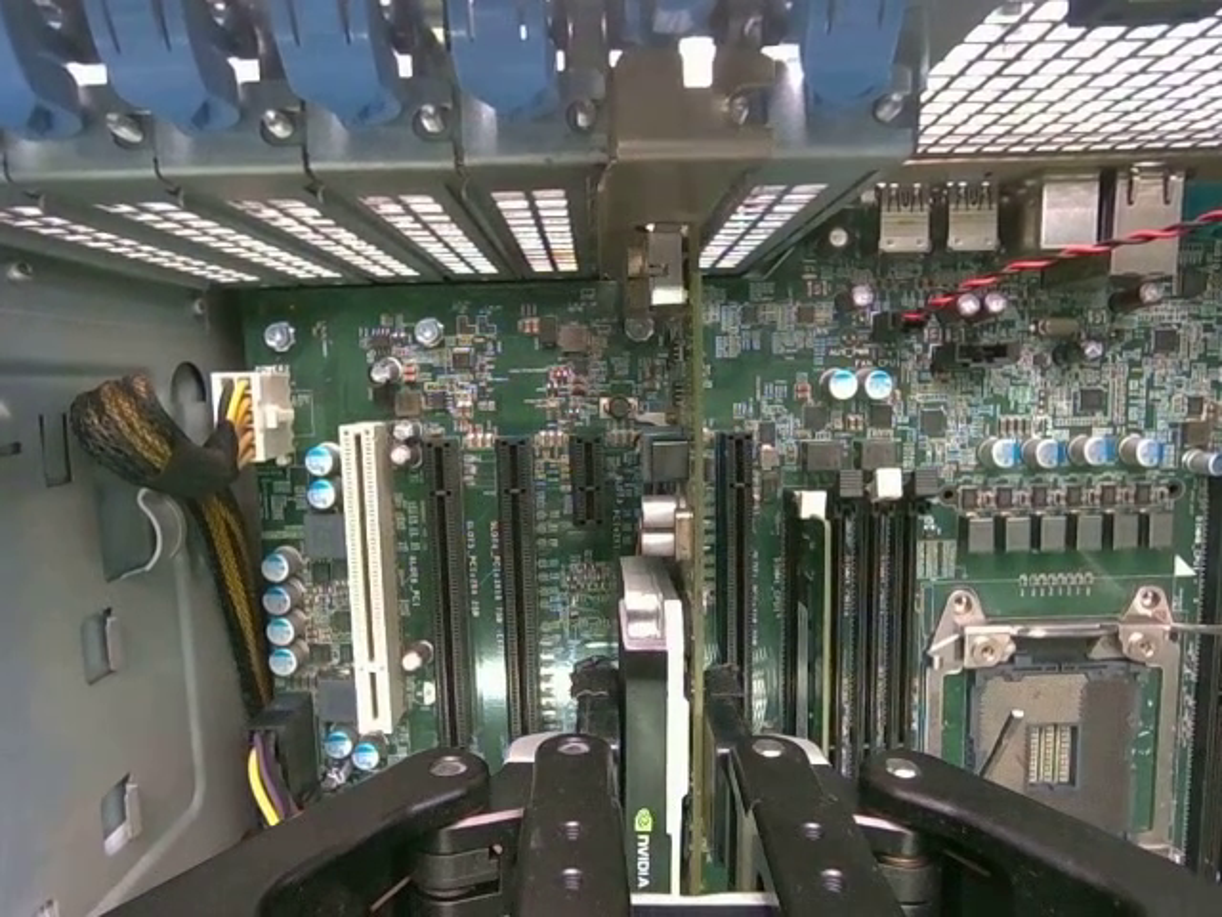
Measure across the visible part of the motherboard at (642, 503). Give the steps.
True size: about 27.6 cm
Edges: (258, 473), (1208, 548)
Size in pixels = sqrt((1208 - 258)^2 + (548 - 473)^2) = 953 px
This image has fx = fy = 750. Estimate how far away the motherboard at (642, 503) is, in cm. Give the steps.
Distance from the camera = focal length * true size / size in pixels = 750 * 27.6 / 953 = 21.7 cm
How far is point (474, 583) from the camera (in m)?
0.217
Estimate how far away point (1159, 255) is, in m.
0.181
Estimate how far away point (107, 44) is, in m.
0.084
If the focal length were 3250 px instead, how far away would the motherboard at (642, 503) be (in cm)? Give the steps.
Distance from the camera = focal length * true size / size in pixels = 3250 * 27.6 / 953 = 94.1 cm
